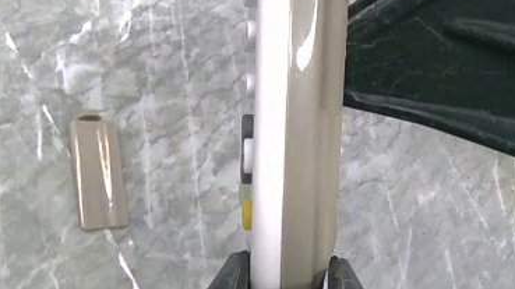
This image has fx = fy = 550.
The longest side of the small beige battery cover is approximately 6.0 centimetres.
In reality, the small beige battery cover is 2.3 centimetres wide.
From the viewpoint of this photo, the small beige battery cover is 27.7 centimetres away.
